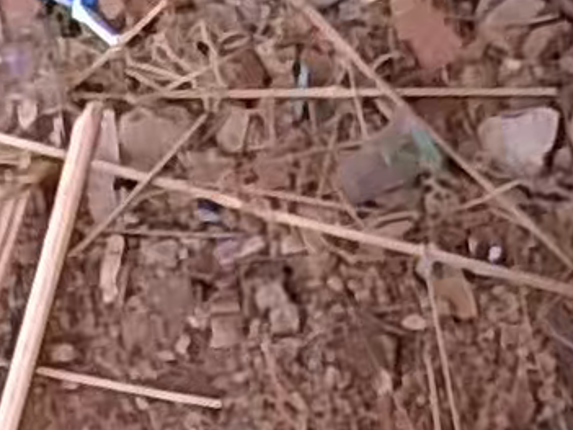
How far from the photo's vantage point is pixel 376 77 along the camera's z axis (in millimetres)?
1098

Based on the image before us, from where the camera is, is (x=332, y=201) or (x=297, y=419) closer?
(x=297, y=419)

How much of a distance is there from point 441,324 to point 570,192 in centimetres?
18.3

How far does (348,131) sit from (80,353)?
0.327 meters

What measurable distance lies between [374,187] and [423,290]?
115mm

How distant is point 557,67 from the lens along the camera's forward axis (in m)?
1.132

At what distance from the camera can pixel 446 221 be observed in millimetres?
1055

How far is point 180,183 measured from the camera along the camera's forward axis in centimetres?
106.3

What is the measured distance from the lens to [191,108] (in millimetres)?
1106

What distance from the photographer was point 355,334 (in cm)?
98.3

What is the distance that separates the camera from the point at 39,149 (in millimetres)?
1075

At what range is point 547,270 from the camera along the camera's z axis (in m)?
1.012

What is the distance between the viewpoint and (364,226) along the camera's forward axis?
105.3cm

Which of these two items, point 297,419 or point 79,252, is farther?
point 79,252

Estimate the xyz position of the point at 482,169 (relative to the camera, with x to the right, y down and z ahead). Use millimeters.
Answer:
(181, -42, 1068)

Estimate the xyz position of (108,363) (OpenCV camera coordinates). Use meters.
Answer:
(-0.151, 0.126, 0.987)

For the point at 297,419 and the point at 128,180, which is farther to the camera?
the point at 128,180

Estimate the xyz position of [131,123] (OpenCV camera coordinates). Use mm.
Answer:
(-145, -86, 1084)

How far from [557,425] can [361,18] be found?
0.464m

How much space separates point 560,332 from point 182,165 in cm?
37.4

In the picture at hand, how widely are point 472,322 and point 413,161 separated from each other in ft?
0.548
